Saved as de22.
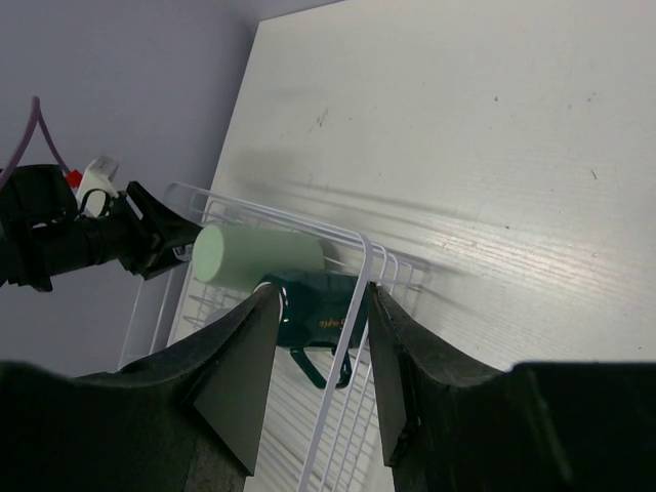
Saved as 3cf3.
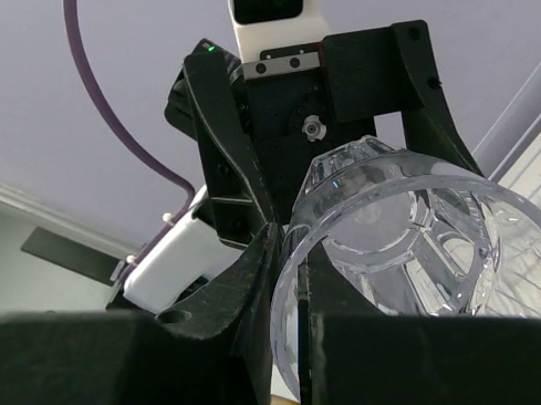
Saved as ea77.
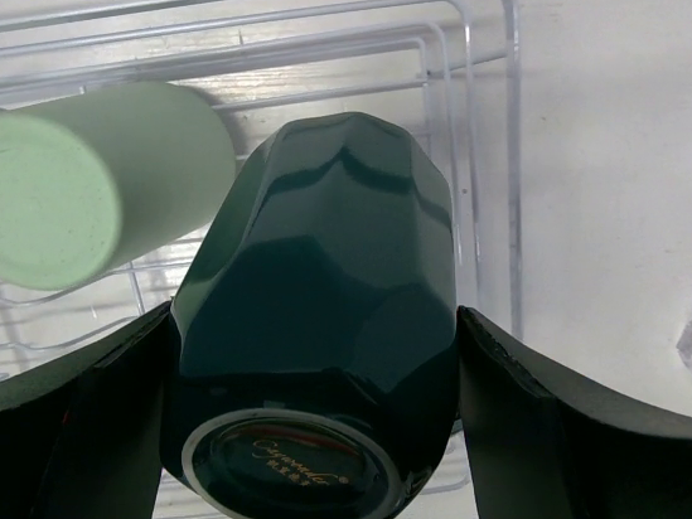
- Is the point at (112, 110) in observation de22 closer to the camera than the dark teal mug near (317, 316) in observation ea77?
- nope
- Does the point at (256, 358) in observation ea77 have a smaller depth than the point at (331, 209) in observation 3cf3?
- yep
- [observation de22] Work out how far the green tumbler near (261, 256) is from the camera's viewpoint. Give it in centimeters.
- 41.7 cm
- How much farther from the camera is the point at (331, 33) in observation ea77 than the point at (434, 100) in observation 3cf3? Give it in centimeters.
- 6.9 cm
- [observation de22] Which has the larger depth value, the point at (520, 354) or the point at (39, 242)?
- the point at (39, 242)
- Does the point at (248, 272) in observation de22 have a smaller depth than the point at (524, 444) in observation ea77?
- nope
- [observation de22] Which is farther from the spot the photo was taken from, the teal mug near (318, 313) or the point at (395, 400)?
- the teal mug near (318, 313)
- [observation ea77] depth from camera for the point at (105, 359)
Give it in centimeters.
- 9.7 cm
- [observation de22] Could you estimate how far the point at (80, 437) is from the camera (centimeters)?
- 4.2 cm
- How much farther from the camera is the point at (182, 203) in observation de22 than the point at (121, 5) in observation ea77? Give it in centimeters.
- 46.7 cm
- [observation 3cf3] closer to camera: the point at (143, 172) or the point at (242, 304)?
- the point at (242, 304)
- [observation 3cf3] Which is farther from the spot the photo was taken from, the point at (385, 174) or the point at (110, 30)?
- the point at (110, 30)
